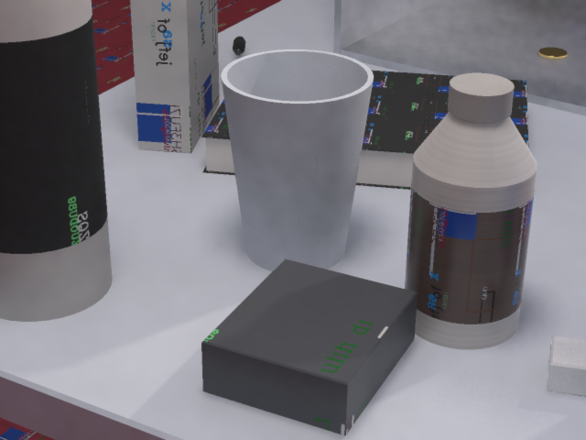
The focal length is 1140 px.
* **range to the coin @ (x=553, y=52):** 36.8 inches
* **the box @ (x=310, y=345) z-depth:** 20.5 inches
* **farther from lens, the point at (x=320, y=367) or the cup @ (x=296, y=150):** the cup @ (x=296, y=150)
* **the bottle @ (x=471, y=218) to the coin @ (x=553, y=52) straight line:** 17.4 inches
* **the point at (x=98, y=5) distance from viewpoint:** 129.6 inches
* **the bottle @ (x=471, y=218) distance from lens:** 21.1 inches
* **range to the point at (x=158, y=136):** 30.4 inches
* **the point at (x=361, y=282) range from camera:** 22.4 inches
